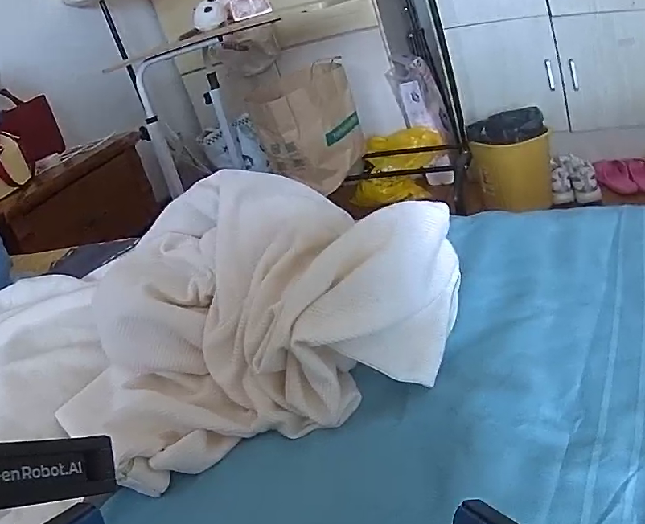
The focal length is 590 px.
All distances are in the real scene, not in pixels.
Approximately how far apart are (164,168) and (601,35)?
133.5 cm

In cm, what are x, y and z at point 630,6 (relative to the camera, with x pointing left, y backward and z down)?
(-93.1, -155.2, -81.8)

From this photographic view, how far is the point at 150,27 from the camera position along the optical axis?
2.082 metres

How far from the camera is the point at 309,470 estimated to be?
1.199ft

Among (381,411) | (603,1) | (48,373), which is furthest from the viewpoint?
(603,1)

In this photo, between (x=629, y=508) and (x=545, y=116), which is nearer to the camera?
(x=629, y=508)

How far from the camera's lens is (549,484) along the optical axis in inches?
11.74

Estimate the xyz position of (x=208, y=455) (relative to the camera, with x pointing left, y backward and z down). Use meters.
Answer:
(0.079, -0.401, 0.134)

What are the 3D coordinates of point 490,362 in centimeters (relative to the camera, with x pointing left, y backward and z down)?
(-11.7, -40.2, 6.6)

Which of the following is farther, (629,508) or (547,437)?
(547,437)

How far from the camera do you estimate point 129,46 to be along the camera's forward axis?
6.500 ft

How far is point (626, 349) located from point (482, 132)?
4.228 ft

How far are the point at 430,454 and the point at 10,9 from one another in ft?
5.762

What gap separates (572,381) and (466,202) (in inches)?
55.47

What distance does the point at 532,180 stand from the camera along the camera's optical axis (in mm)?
1542

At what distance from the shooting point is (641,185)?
1.595m

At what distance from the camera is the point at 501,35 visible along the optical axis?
5.560ft

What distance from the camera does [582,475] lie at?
29.7 cm

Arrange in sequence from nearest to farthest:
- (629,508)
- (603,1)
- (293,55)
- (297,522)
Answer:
(629,508)
(297,522)
(603,1)
(293,55)

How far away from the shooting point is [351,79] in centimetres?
197.2

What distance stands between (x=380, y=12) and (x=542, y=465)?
1.787 meters

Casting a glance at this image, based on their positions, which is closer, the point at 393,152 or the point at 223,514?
the point at 223,514

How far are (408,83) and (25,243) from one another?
126.5 cm
